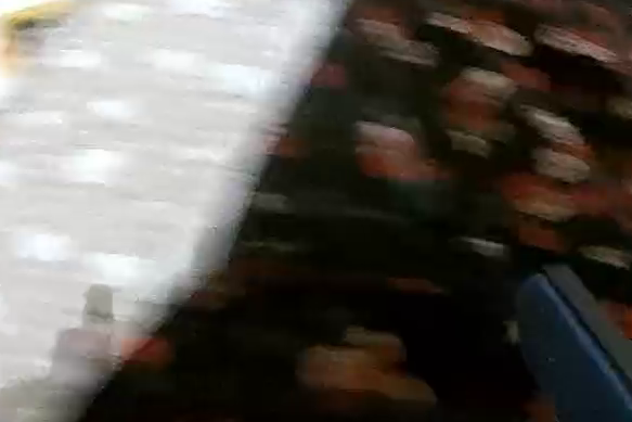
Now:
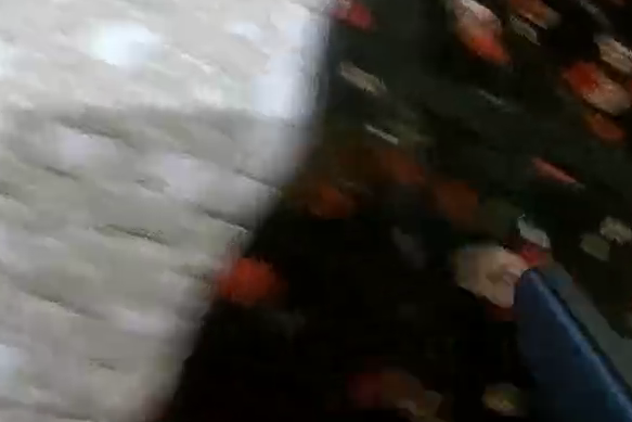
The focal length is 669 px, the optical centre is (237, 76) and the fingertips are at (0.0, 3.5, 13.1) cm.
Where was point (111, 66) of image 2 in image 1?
[86, 183]
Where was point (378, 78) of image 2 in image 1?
[285, 201]
